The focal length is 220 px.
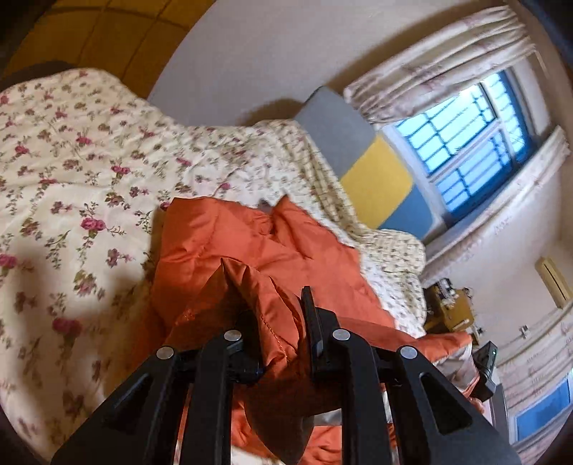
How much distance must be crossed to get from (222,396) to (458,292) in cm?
270.6

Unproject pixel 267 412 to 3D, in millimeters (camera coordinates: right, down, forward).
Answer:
(-7, 65, 65)

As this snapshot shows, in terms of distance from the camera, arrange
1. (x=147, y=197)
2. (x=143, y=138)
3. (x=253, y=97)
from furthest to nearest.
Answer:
1. (x=253, y=97)
2. (x=143, y=138)
3. (x=147, y=197)

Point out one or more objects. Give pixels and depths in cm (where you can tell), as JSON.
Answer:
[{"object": "padded headboard", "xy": [376, 178], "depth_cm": 107.9}, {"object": "window", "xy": [462, 142]}, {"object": "yellowish-brown small table", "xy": [450, 307], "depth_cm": 177.1}, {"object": "floral quilt", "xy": [72, 171]}, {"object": "orange quilted jacket", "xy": [250, 246], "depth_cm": 26.2}, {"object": "pale patterned curtain", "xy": [436, 64]}]

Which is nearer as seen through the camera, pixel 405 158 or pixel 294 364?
pixel 294 364

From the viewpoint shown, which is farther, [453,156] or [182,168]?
[453,156]

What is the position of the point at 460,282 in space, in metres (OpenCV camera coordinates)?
(1.934, 0.477, 1.879)

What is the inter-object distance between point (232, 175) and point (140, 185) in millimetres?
193

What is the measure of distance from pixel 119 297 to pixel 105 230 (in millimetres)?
79

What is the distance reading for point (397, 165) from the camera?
3.567 ft

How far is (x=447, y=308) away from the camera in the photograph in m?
1.764

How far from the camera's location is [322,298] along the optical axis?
0.995 feet

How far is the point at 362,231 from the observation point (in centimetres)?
109.4

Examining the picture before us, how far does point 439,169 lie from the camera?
133.4cm

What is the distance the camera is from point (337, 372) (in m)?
0.065

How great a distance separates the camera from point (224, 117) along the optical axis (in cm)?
122.8

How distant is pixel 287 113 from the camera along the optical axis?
3.889 feet

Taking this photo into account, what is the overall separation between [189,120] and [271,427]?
1618 millimetres
